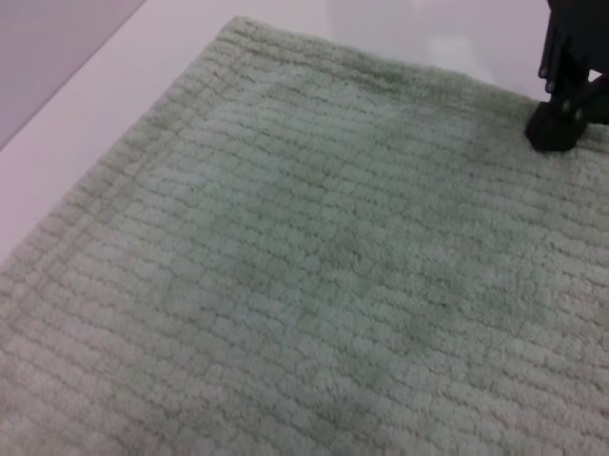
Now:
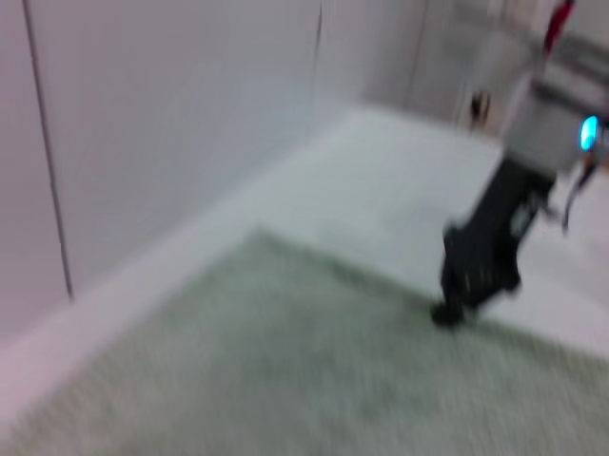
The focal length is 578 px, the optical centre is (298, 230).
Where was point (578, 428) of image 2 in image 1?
out of view
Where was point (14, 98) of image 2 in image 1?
out of view
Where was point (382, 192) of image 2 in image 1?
out of view
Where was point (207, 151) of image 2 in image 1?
out of view
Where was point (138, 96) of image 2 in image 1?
out of view
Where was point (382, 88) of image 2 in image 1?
out of view
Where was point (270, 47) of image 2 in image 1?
out of view
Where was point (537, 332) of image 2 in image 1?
out of view
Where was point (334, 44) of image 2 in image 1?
out of view
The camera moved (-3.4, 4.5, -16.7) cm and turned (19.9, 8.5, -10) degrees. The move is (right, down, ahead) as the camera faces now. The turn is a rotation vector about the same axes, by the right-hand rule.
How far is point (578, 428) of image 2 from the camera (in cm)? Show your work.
Same point in image 1: out of view, so can't triangulate
Depth by eye ≈ 50.7 cm
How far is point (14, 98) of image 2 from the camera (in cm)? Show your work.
Same point in image 1: out of view, so can't triangulate
Depth by eye ≈ 43.4 cm
